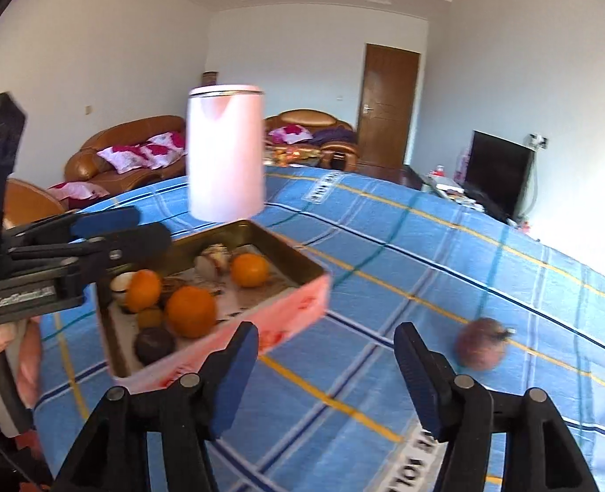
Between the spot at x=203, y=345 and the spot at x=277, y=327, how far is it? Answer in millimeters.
66 mm
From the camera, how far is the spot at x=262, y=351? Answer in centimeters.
20.9 cm
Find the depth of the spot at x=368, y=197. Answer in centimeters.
43.2 cm
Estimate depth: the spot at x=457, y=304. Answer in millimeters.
268 mm
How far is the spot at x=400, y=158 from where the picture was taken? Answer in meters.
4.191 m
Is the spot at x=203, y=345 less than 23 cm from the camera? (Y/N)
Y
